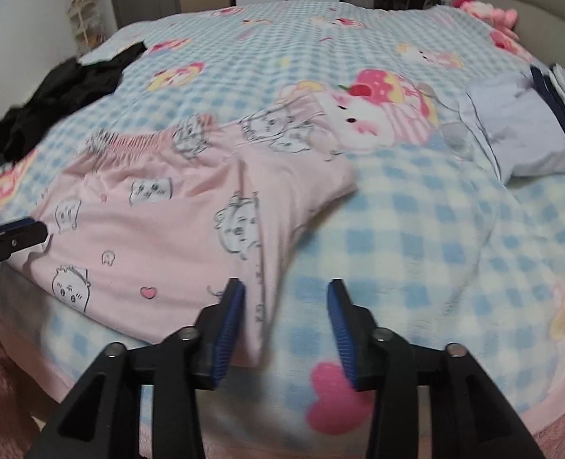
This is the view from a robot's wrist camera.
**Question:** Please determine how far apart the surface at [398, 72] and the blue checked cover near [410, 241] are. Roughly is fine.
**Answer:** 32 cm

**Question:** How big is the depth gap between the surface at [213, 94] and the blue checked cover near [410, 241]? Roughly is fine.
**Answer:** 15 cm

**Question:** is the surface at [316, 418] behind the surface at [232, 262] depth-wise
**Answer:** no

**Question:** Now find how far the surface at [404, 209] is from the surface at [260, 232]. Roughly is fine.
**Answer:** 9 cm

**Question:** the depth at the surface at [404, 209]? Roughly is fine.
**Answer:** 14 cm

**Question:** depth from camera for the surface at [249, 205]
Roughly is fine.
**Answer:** 15 cm

